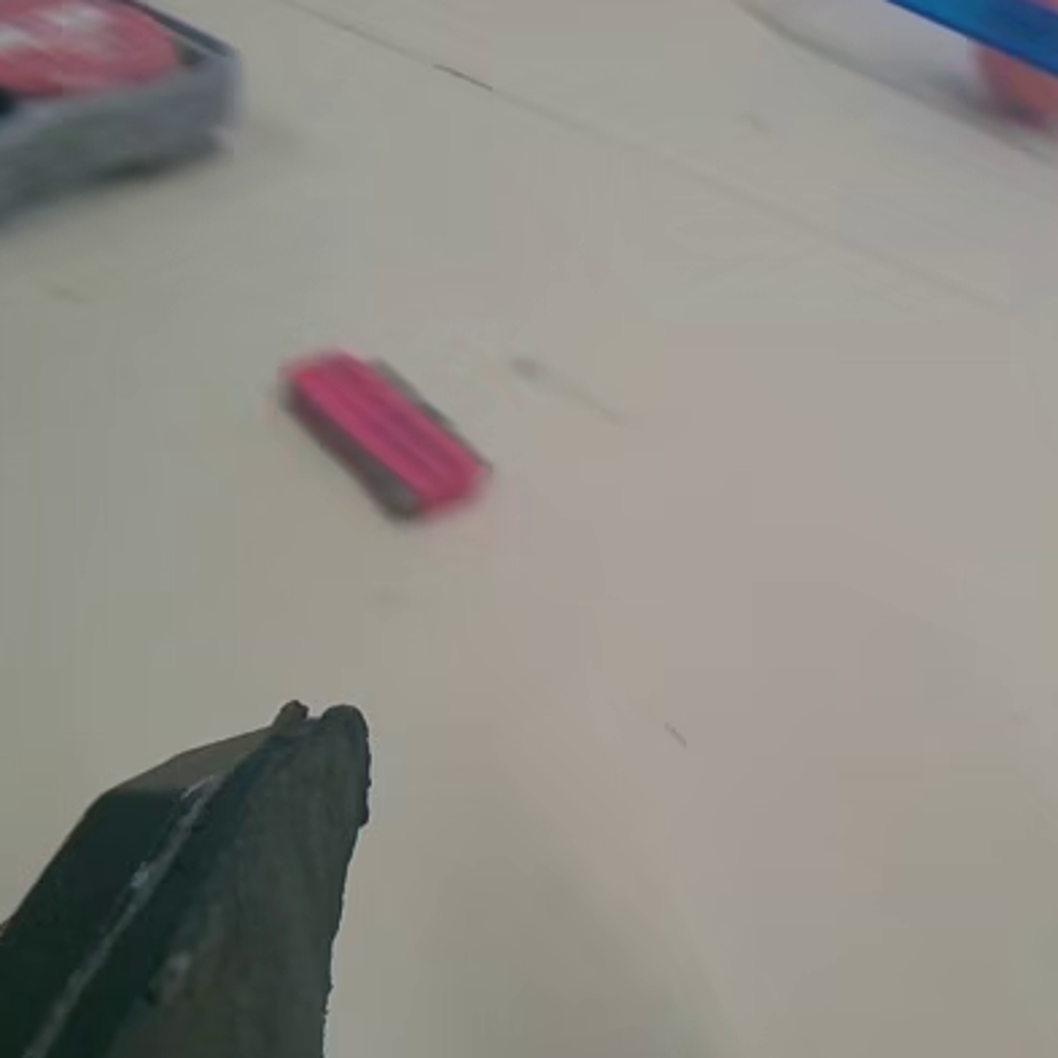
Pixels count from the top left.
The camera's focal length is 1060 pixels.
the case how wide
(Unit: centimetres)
A gripper closing on the case needs an opening of about 2.1 centimetres.
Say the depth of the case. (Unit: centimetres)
The case sits 21.2 centimetres from the camera.
